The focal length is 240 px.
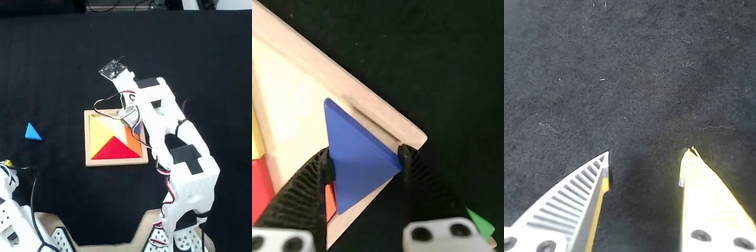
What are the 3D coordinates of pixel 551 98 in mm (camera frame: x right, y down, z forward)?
(-49, -17, 149)

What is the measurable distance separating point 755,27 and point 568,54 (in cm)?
12.5

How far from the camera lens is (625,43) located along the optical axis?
0.155 metres

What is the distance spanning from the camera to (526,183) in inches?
5.61

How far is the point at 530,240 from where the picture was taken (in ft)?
0.239

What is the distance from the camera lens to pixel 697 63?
155 mm

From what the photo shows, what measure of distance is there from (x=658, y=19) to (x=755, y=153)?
0.105m

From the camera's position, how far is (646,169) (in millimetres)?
146

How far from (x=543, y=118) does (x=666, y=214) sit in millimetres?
95

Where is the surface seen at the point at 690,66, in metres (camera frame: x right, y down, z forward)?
(0.039, -0.038, 0.155)

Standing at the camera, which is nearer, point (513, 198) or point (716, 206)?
point (716, 206)

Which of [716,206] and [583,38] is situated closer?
[716,206]

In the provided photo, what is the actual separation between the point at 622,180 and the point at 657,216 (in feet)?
0.096

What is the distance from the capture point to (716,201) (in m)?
0.094

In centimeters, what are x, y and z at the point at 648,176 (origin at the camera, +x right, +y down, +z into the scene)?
(1.1, 3.1, 14.5)

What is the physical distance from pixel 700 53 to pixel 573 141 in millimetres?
99

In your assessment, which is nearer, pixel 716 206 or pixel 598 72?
pixel 716 206

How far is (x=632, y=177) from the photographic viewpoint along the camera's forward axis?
0.476 ft

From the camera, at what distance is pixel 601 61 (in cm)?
15.3

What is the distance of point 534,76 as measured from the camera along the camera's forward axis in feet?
0.492

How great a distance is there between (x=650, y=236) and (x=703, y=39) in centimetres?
12.8
